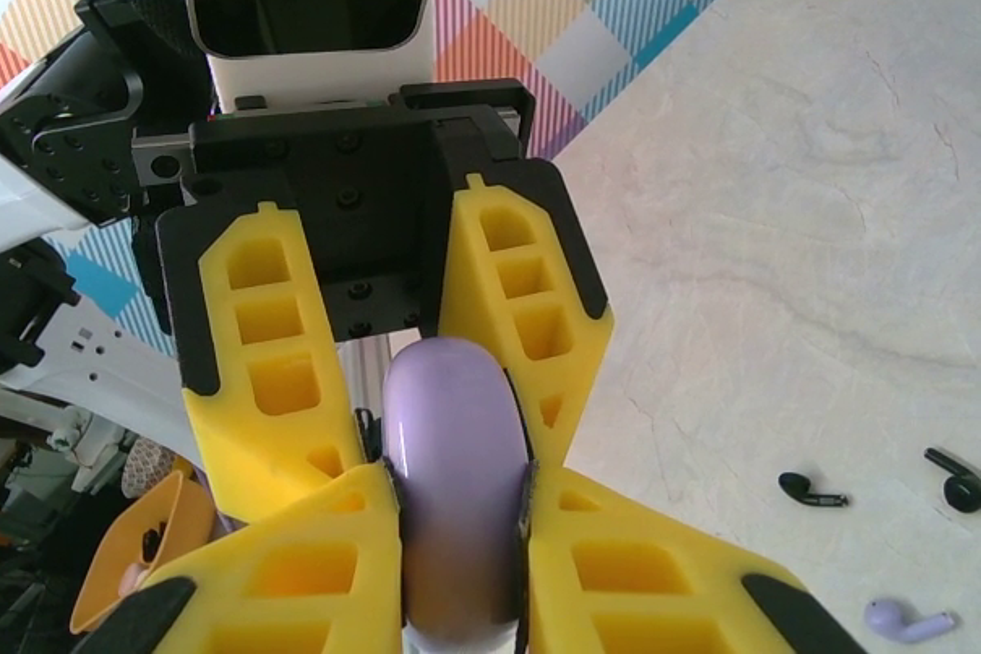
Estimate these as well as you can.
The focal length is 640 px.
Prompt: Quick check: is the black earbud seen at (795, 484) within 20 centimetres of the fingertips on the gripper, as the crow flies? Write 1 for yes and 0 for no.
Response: 0

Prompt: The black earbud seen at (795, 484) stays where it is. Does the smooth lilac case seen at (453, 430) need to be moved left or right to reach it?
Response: Right.

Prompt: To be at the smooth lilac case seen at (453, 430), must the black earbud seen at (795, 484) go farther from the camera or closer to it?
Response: Closer.

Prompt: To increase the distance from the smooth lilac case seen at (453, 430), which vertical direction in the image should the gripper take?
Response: Down.

